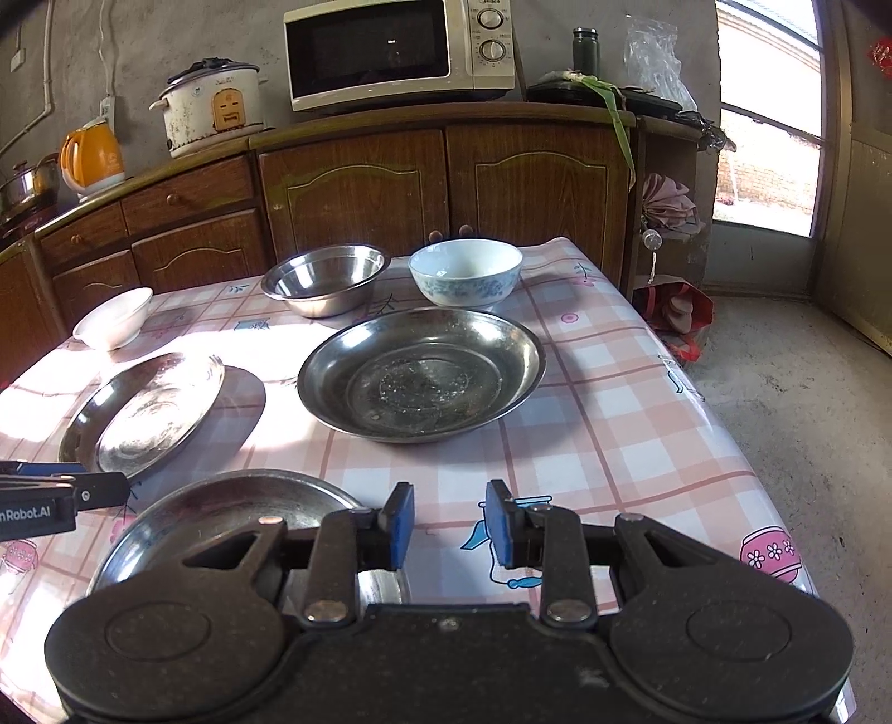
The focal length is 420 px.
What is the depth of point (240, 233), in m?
0.775
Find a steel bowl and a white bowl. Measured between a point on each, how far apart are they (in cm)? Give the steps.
Steel bowl: pixel (428, 373), depth ≈ 38.7 cm
White bowl: pixel (450, 280), depth ≈ 41.1 cm
Difference across the image ≈ 9.8 cm
Depth difference = 41.1 - 38.7 = 2.4 cm
Distance = √(difference across the image² + depth difference²) = √(9.8² + 2.4²) = 10.1 cm
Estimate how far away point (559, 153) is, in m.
0.694
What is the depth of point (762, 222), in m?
1.384
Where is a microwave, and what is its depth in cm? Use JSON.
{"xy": [354, 54], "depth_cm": 62.1}
